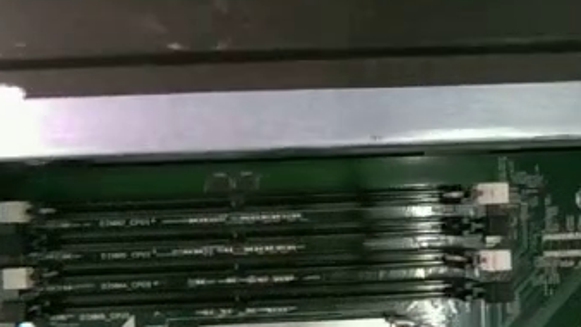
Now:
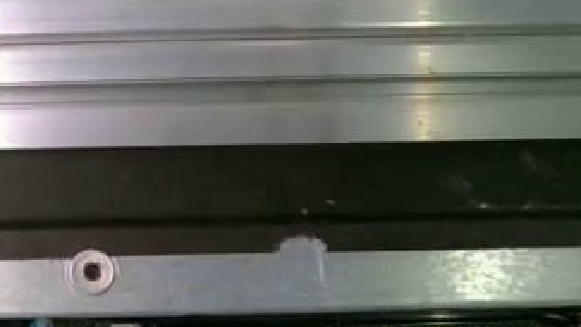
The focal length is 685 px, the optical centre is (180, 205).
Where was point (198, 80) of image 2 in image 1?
hidden
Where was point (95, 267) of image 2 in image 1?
out of view
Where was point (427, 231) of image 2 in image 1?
[125, 76]
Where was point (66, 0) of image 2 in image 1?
out of view
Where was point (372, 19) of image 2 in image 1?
out of view
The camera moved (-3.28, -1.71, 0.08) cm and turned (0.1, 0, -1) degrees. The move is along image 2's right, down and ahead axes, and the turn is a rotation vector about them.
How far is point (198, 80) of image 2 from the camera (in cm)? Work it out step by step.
Same point in image 1: hidden, so can't triangulate
Estimated depth ≈ 25.4 cm
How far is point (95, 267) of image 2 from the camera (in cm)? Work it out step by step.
Same point in image 1: out of view, so can't triangulate
Estimated depth ≈ 7.5 cm
